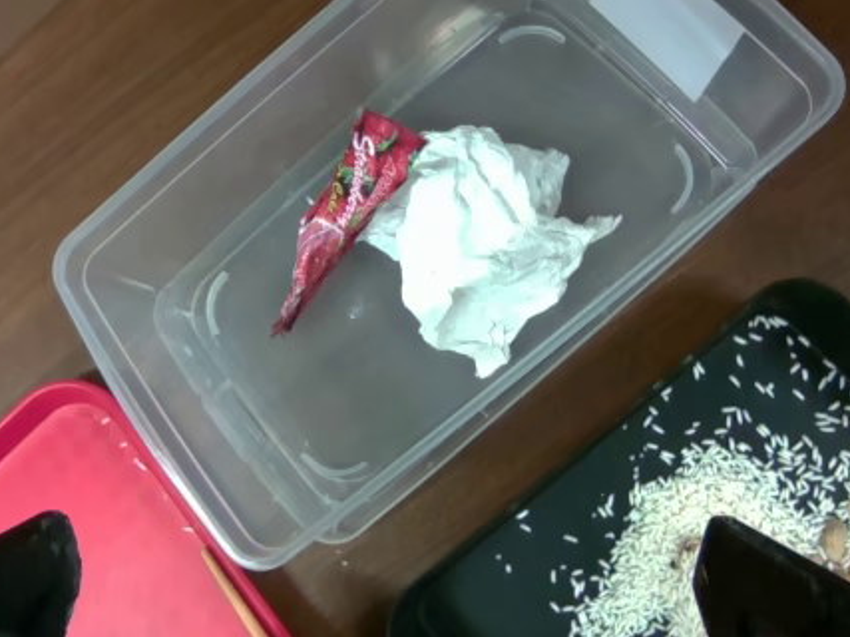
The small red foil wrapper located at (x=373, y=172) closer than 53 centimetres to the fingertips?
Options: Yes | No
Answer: Yes
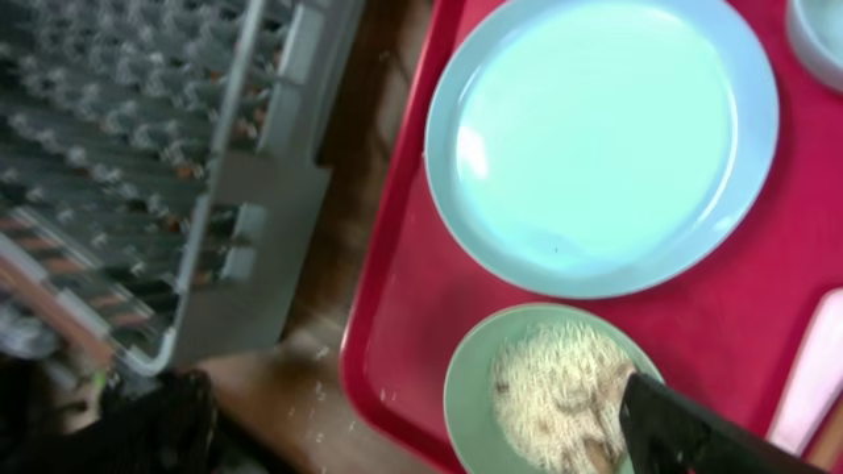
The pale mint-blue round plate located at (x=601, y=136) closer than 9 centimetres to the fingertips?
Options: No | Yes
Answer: No
